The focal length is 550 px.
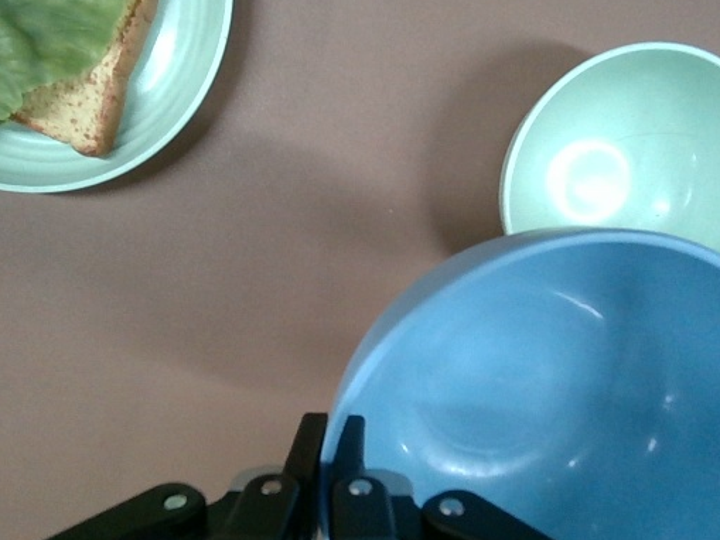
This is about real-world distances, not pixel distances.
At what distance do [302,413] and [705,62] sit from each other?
27.6 cm

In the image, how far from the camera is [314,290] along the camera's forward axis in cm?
31.3

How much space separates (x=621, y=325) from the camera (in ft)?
0.61

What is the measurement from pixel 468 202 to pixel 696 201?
119mm

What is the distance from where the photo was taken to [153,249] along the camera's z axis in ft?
0.99

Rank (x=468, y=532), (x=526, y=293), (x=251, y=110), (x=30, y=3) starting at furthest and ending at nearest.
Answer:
(x=251, y=110), (x=30, y=3), (x=526, y=293), (x=468, y=532)

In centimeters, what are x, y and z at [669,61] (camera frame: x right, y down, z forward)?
(14.4, -9.7, 25.0)

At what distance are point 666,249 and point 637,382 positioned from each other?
62mm

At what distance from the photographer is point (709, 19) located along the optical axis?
0.959 ft

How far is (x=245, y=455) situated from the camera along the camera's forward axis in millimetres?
333

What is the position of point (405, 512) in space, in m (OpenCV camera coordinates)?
(0.010, 0.052, 0.117)

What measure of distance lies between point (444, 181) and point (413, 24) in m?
0.08

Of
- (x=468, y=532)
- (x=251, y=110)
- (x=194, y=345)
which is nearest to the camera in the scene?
(x=468, y=532)

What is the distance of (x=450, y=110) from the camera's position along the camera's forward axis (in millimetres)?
295

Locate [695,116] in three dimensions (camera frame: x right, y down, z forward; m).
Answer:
(0.170, -0.078, 0.272)

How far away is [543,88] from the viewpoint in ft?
0.97

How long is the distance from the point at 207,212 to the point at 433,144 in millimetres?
129

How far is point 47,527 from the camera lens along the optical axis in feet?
1.11

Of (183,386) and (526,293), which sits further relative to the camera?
(183,386)

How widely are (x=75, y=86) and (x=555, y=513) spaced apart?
276 mm

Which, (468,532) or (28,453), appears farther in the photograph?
(28,453)

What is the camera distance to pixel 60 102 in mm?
259

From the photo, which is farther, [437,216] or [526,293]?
[437,216]
